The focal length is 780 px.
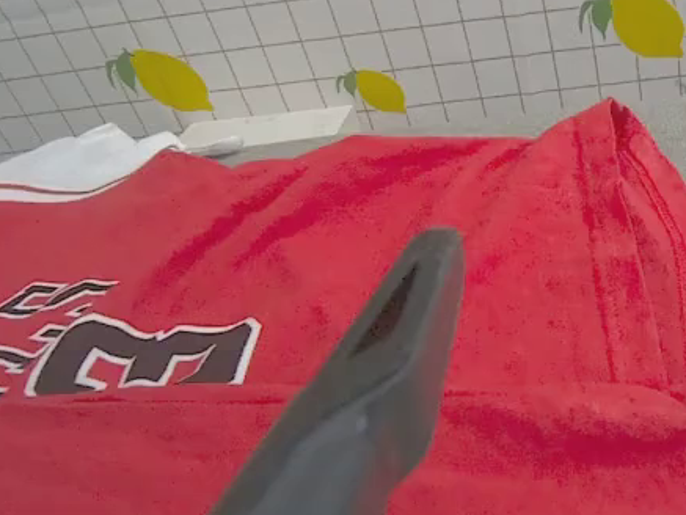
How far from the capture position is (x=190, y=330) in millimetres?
316

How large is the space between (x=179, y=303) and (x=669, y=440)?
0.201m

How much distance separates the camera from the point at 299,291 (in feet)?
1.011

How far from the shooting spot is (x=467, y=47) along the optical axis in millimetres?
904

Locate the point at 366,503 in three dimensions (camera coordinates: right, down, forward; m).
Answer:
(0.003, 0.023, 0.078)

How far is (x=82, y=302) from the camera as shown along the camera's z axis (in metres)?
0.359

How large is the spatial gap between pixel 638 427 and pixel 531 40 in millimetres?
750

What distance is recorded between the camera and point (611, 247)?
10.80 inches

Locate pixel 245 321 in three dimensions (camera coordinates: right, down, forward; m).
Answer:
(-0.032, 0.022, 0.306)

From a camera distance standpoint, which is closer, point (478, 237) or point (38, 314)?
point (478, 237)

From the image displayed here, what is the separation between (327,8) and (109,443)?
739 mm

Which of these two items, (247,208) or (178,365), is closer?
(178,365)

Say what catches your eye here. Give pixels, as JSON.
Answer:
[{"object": "garment", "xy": [206, 470]}]

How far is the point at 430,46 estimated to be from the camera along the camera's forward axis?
91.8cm

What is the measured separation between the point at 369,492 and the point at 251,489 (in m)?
0.011

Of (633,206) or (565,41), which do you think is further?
(565,41)

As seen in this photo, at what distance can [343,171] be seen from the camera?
364 millimetres

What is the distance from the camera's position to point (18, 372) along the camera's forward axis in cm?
33.1
